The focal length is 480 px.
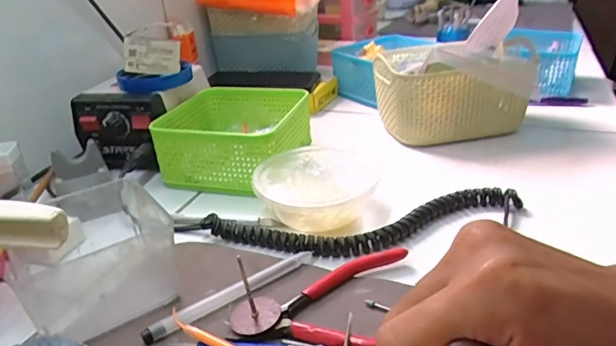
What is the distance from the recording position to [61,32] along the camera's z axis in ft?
1.822

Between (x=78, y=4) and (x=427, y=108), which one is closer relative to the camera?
(x=427, y=108)

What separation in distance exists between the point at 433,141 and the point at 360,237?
19.8 centimetres

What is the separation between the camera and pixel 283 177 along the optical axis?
398 mm

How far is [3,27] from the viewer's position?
536 mm

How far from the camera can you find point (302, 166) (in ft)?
1.357

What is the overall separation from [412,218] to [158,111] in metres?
0.271

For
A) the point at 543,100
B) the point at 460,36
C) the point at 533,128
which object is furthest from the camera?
the point at 460,36

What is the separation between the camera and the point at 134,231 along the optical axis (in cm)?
38.2

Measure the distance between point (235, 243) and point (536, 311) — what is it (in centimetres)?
26.2

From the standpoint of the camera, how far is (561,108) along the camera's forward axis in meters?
0.584

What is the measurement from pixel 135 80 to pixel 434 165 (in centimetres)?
32.6

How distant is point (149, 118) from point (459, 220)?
0.309 m

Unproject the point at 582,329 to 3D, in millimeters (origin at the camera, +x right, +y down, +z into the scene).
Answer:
(91, 52, 159)

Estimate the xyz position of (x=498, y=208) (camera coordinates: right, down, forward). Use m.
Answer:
(0.161, 0.030, 0.404)

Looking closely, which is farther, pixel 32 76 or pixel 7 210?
pixel 32 76

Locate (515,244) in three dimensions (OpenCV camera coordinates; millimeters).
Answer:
(76, 26, 176)

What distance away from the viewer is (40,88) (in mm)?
577

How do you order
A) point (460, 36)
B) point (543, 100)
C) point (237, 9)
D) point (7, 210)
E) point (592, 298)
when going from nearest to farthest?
point (592, 298)
point (7, 210)
point (543, 100)
point (237, 9)
point (460, 36)

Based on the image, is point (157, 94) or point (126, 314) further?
point (157, 94)

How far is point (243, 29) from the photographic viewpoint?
28.92 inches

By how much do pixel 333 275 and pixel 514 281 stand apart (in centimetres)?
18.3

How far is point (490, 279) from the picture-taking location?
0.522 feet
